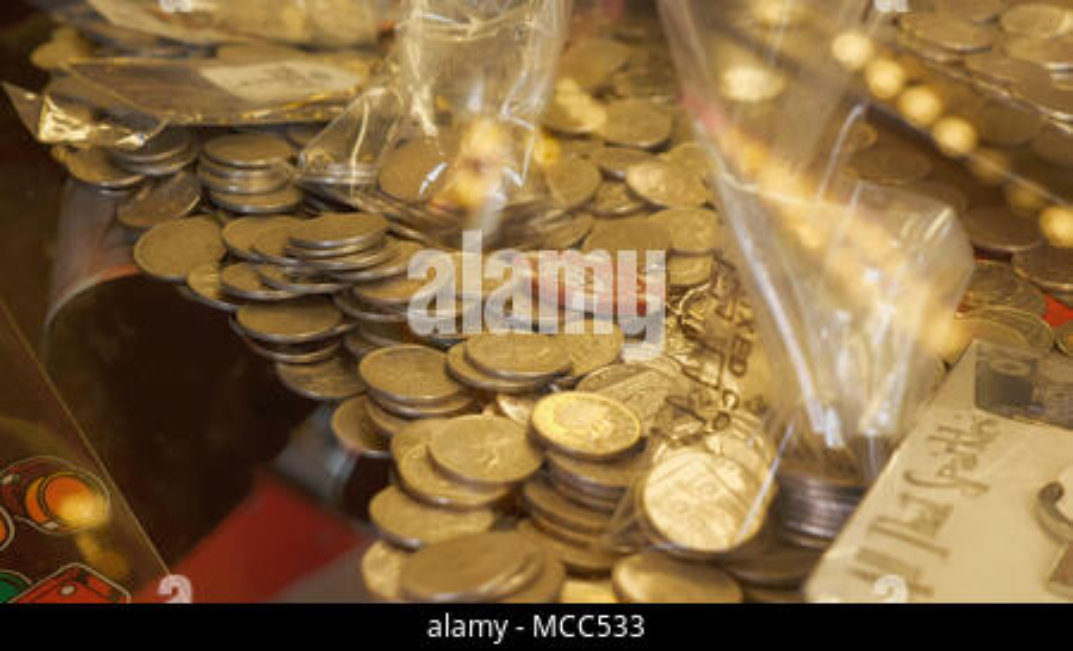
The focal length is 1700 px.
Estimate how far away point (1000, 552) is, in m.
0.296
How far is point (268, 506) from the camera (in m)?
0.339
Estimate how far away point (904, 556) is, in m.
0.293
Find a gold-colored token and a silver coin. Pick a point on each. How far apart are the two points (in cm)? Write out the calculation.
Gold-colored token: pixel (470, 568), depth ≈ 29.2 cm
Silver coin: pixel (160, 203), depth ≈ 40.6 cm
Difference in the image plane ≈ 10.5 cm
Depth difference = 40.6 - 29.2 = 11.4 cm
Straight-line distance = √(difference in the image plane² + depth difference²) = √(10.5² + 11.4²) = 15.5 cm
